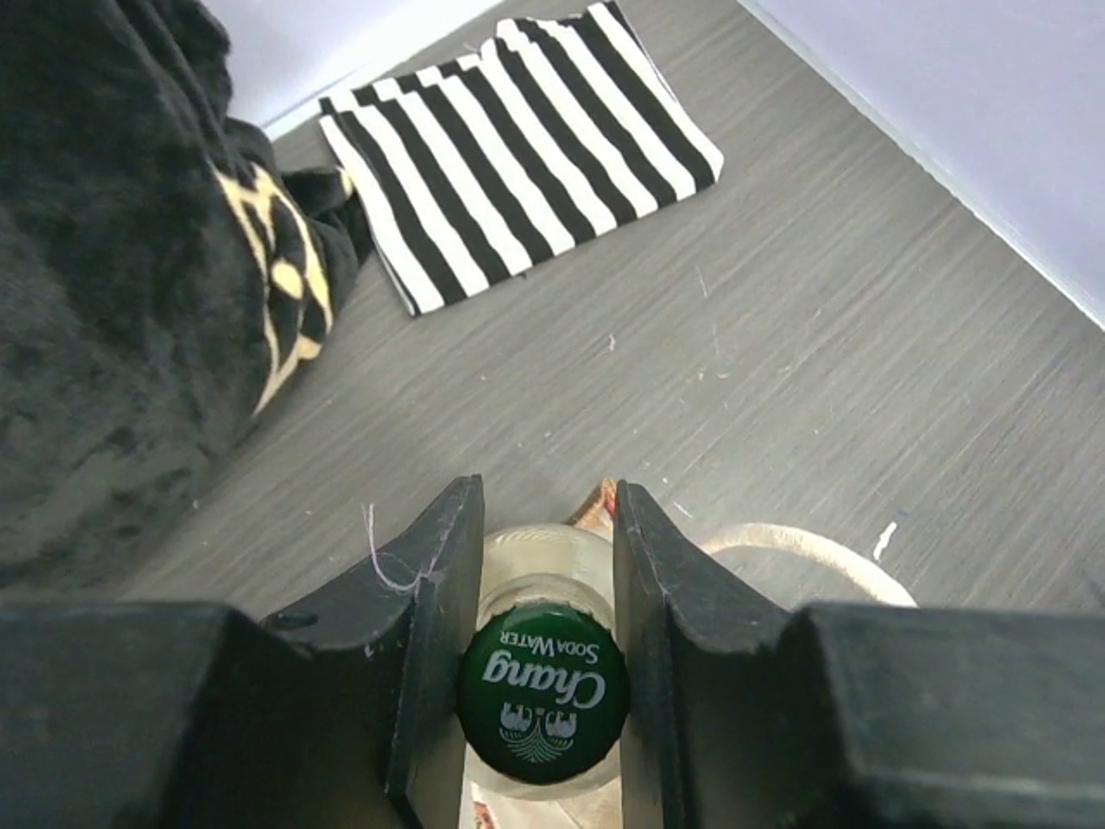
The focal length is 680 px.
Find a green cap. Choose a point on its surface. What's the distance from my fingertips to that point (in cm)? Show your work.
Where the fingertips would meet: pixel (542, 494), depth ≈ 14.9 cm
Green cap: pixel (543, 695), depth ≈ 10.2 cm
Ahead = object depth − fingertip depth = 10.2 − 14.9 = -4.7 cm
Right of the fingertips ≈ 0.1 cm
Down from the fingertips ≈ 2.5 cm
Straight-line distance = √(ahead² + right² + down²) = √((-4.7)² + 0.1² + 2.5²) = 5.3 cm
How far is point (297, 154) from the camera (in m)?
0.53
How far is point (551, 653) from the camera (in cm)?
10.4
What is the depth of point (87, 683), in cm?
3.2
